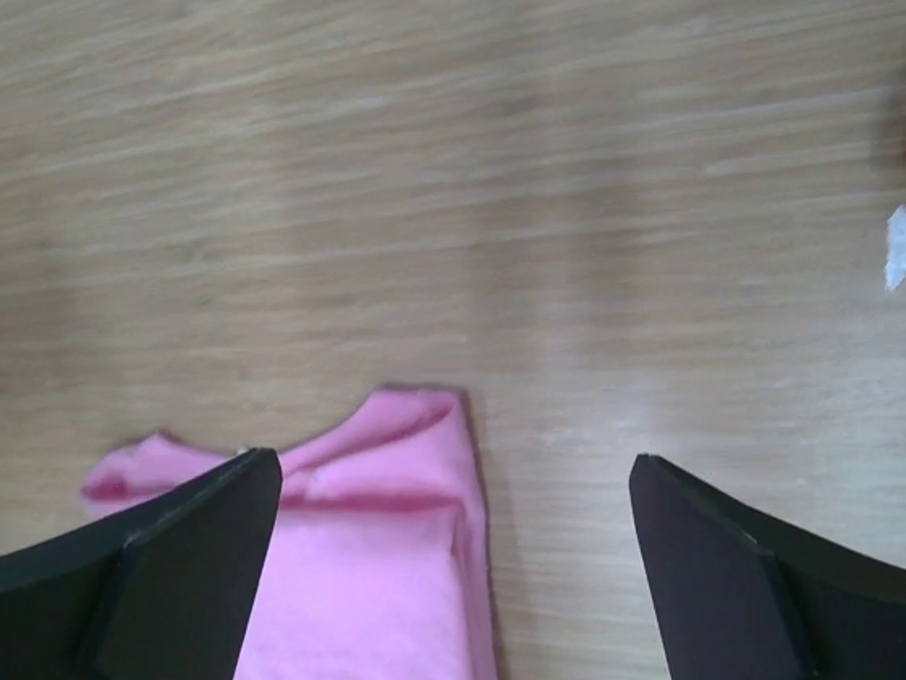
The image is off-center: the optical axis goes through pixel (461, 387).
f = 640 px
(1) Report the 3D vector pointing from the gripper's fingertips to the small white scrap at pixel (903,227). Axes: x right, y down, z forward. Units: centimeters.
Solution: [15.9, -7.5, 7.2]
